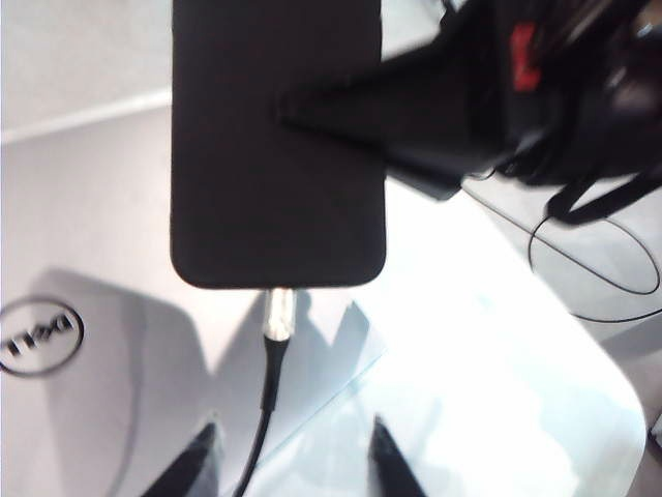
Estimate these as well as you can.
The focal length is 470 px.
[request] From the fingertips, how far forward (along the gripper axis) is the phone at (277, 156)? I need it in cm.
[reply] 9.8
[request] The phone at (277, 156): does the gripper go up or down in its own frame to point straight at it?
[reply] up
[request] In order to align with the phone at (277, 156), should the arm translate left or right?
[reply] left
